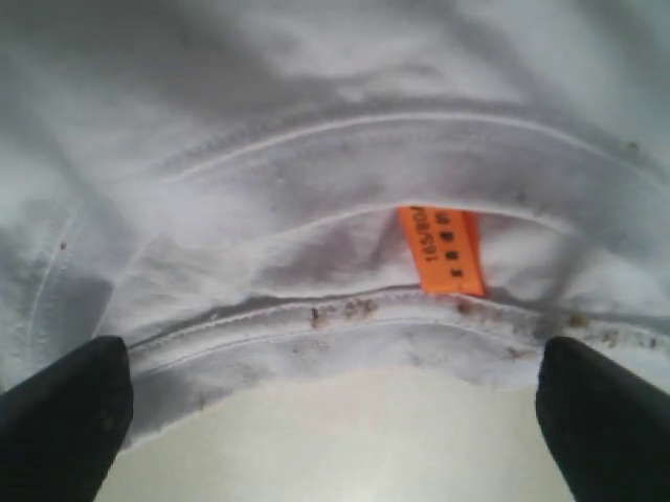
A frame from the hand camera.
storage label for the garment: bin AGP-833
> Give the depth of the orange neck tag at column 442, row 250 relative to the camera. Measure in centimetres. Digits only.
11.9
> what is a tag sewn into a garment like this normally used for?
it's normally used to show information such as the garment's size.
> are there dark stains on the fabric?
yes, there are some dark brownish spots along the fabric's edge.
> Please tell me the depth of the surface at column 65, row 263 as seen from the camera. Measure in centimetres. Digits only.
12.9
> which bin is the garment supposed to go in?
it should go in bin AGP-833.
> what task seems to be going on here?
handling a piece of clothing
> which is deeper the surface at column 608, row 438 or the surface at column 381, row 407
surface at column 381, row 407
